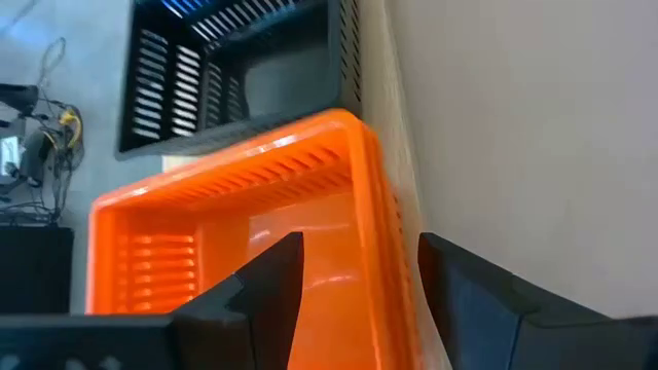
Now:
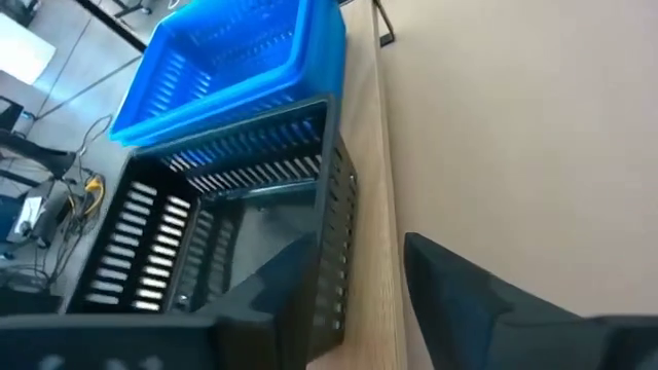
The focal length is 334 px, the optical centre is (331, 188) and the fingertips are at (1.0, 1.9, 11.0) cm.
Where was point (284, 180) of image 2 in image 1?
[287, 7]
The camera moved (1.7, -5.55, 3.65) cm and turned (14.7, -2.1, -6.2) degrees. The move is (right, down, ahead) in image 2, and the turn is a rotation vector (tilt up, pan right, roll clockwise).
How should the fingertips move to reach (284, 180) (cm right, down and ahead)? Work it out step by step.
In image 1: (287, 7)
Lens distortion: small
Without the rotation = (287, 7) rotated by (-14.7, 2.1, 6.2) degrees = (317, 104)
Disparity in y = 104 − 180 = -76 px
Pixels from centre = 104 − 188 = -84 px
Depth = (focal length × move down − pixels from centre × move ahead) / disparity = (334 × (-5.55) − (-84) × 3.65) / (-76) = (-1853.7 − (-306.6)) / (-76) = -1547.1 / (-76) = 20.4 cm
Right of the camera = (x − centre x) × depth / focal length = (284 − 331) × 20.4 / 334 = -2.9 cm
Down from the camera = (y − centre y) × depth / focal length = (180 − 188) × 20.4 / 334 = -0.5 cm
From the fingertips = (right, down, depth) − fingertips = (-2.9, -0.5, 20.4) − (1.0, 1.9, 11.0) = (-3.9, -2.4, 9.4) cm
Would the fingertips close on that exact spot? no
